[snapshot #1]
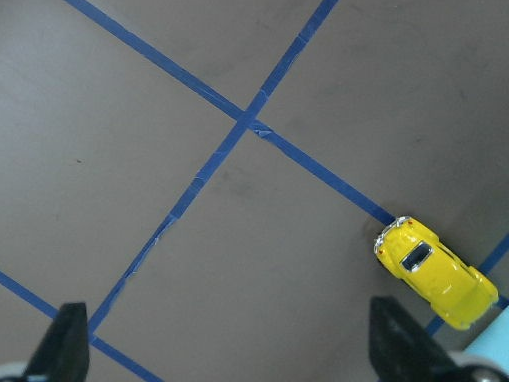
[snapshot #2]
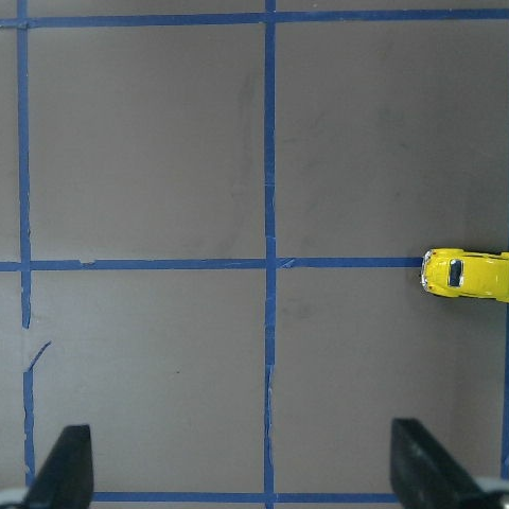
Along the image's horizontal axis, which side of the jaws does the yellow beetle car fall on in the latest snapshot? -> right
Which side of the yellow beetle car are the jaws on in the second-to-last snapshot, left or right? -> left
